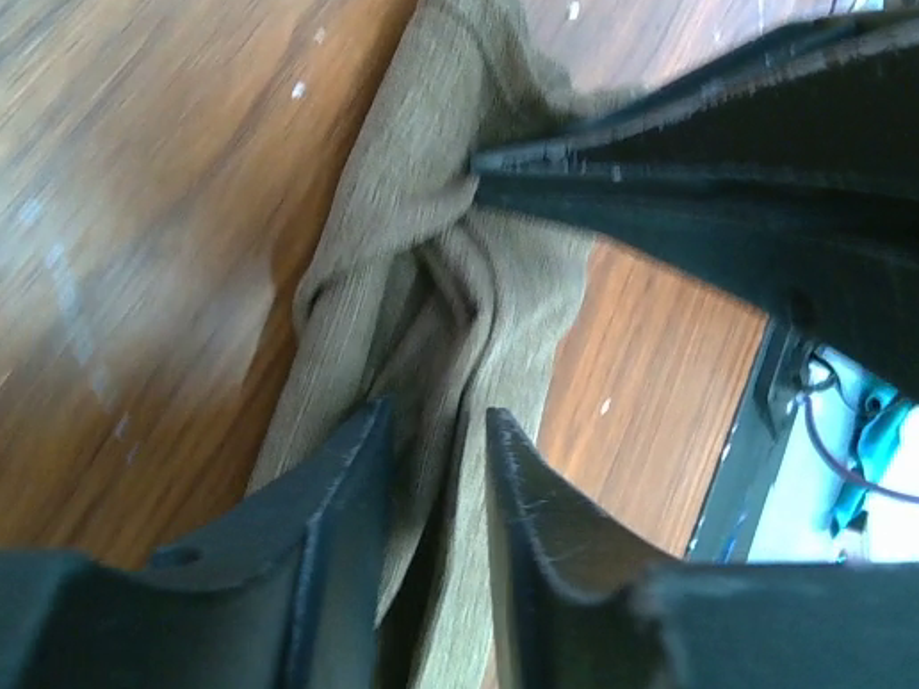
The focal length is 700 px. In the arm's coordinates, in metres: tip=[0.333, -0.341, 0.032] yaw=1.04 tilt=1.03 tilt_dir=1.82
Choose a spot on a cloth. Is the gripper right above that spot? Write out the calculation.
Cloth: at (433, 301)
Going straight down, the gripper lands at: (436, 417)
Error right in the picture ≈ 0.008 m
Error up in the picture ≈ 0.022 m
Picture right, in the arm's axes = (cos(yaw), sin(yaw)) = (cos(1.04), sin(1.04)) = (0.506, 0.862)
Picture up, in the arm's axes = (-sin(yaw), cos(yaw)) = (-0.862, 0.506)
Move = error right * picture right + error up * picture up = 0.008 * (0.506, 0.862) + 0.022 * (-0.862, 0.506) = (-0.015, 0.018) m
New position = tip + move = (0.333, -0.341) + (-0.015, 0.018) = (0.318, -0.323) m
Distance to move = sqrt((-0.015)^2 + 0.018^2) = 0.023 m
Lined up (within 0.02 m)? 0.023 >= 0.02, so no
